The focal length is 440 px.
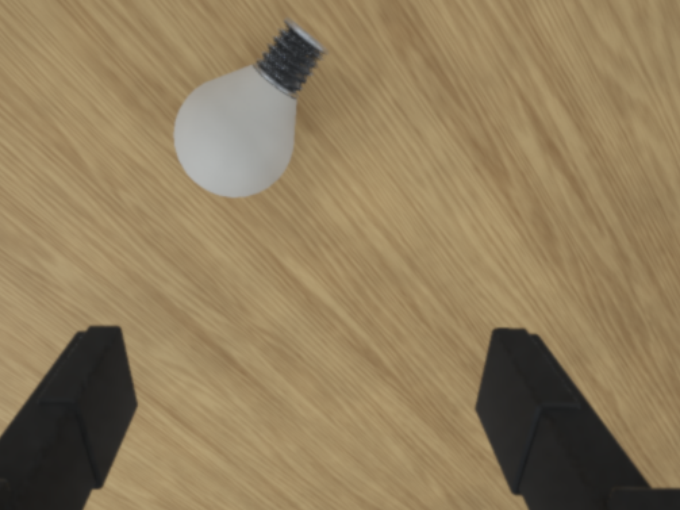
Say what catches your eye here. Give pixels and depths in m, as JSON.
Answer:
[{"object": "bulb", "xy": [246, 118], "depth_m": 0.184}]

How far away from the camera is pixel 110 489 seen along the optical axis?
0.391 metres

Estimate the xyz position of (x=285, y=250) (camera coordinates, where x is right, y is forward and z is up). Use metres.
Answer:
(-0.036, 0.280, 0.004)

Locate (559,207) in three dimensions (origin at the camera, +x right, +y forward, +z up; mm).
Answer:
(132, 280, 31)

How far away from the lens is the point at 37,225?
257 millimetres

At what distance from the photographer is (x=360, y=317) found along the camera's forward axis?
312 millimetres

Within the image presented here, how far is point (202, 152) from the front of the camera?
186mm

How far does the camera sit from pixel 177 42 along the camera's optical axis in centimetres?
21.2

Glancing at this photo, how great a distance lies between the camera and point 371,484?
0.408 metres

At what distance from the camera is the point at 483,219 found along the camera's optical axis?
28.0 centimetres

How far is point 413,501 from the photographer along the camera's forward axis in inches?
16.64
